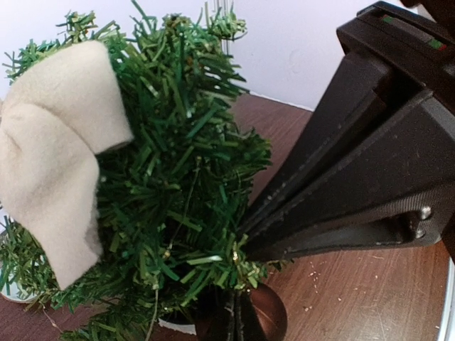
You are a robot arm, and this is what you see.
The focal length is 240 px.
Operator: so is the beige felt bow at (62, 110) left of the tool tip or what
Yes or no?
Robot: Yes.
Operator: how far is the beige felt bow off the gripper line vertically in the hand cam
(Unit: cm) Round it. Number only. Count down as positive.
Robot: -8
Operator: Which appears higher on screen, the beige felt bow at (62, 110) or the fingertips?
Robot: The beige felt bow at (62, 110).
